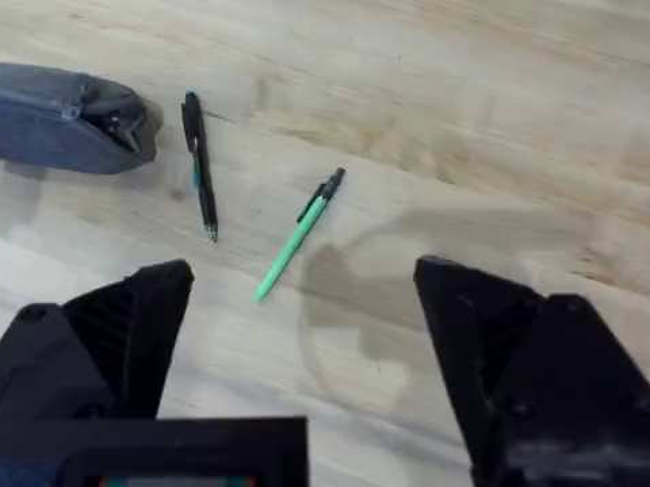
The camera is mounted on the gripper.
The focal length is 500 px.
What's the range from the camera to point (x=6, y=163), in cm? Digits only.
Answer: 48.5
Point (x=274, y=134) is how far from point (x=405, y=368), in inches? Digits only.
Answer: 9.7
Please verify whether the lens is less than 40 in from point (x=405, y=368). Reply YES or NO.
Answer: YES.
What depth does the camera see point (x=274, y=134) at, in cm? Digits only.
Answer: 46.3
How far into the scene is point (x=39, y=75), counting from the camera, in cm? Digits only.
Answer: 41.4
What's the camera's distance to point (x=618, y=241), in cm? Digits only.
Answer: 44.0
